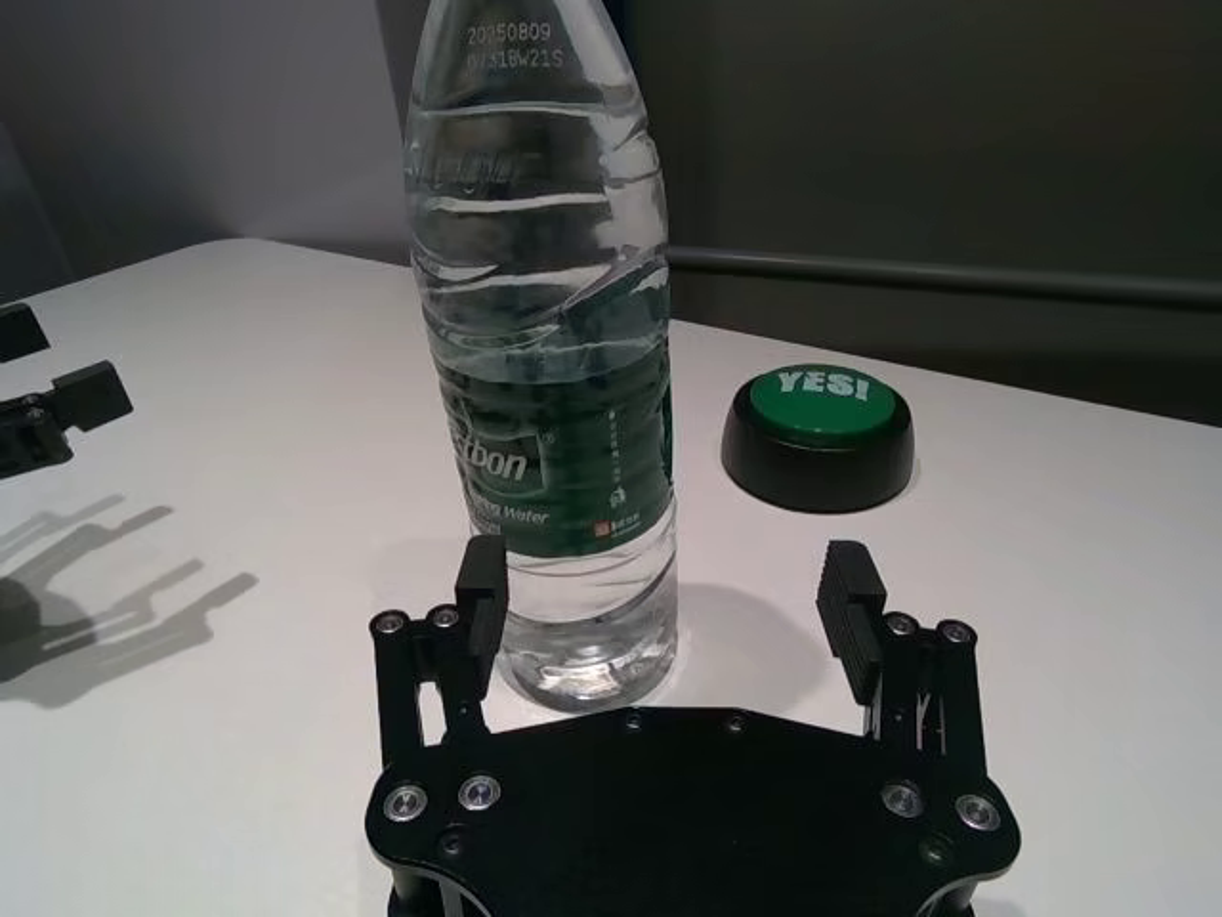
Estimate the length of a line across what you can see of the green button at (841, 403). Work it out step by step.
Actual size ~ 6.3 cm
Opposite edges: (751, 403), (896, 403)
Size in the image = 896 - 751 = 145 px
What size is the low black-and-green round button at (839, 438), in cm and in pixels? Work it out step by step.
Actual size ~ 8.1 cm
Opposite edges: (724, 438), (911, 438)
Size in the image = 911 - 724 = 187 px
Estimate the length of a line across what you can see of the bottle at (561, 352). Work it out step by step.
Actual size ~ 5.7 cm
Opposite edges: (435, 362), (666, 344)
Size in the image = sqrt((666 - 435)**2 + (362 - 344)**2) = 232 px
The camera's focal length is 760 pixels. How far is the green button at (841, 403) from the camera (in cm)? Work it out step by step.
Depth = focal length * actual size / size in the image = 760 * 6.3 / 145 = 33.0 cm
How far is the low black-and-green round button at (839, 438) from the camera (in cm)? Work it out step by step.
Depth = focal length * actual size / size in the image = 760 * 8.1 / 187 = 32.9 cm
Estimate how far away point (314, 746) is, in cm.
24.0
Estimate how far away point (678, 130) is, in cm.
87.3
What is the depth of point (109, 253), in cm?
82.4
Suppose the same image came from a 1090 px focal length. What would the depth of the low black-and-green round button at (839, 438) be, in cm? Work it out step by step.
Depth = focal length * actual size / size in the image = 1090 * 8.1 / 187 = 47.2 cm
